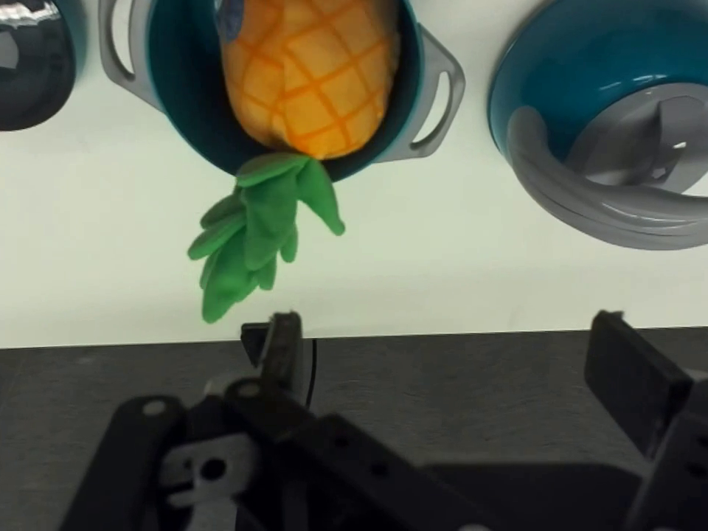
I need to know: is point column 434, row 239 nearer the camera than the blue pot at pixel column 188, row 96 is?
Nope
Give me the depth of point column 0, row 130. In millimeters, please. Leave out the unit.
296
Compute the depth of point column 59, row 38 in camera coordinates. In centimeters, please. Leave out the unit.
25.9
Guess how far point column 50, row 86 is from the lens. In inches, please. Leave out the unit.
10.9
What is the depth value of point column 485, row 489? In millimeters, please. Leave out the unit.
90
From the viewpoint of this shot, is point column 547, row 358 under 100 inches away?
Yep
